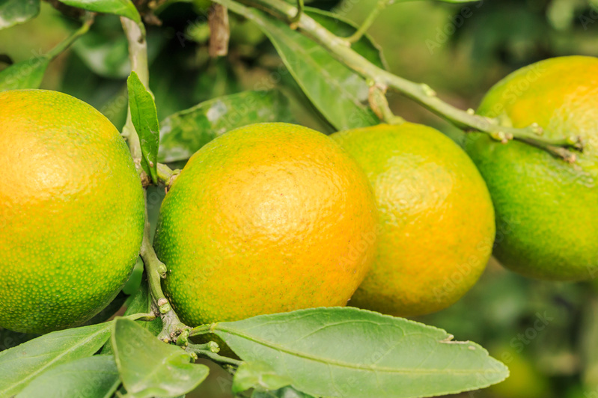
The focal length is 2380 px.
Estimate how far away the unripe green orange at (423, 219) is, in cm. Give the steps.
Edges: (412, 123), (412, 316)
Real span ~ 5.5 cm
Span in pixels = 316 - 123 = 193 px
Depth = focal length * real span / span in pixels = 2380 * 5.5 / 193 = 67.8 cm
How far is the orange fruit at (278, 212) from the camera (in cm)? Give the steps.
Edges: (156, 228), (376, 226)
Real span ~ 5.9 cm
Span in pixels = sqrt((376 - 156)**2 + (228 - 226)**2) = 220 px
Depth = focal length * real span / span in pixels = 2380 * 5.9 / 220 = 63.8 cm
